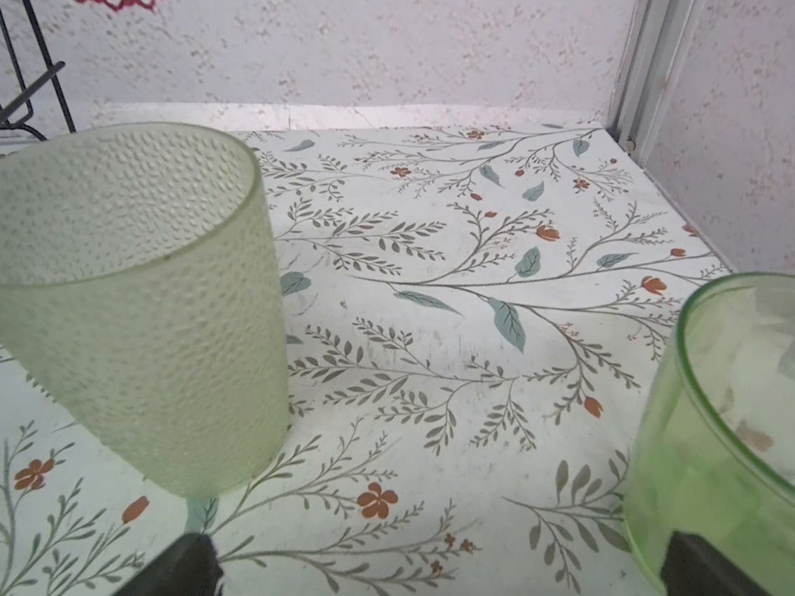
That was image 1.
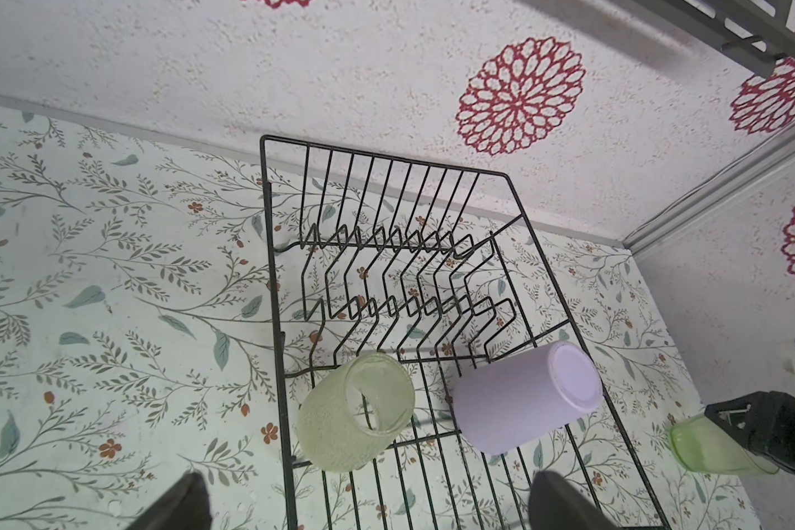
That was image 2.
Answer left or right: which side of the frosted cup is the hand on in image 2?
left

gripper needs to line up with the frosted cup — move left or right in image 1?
left

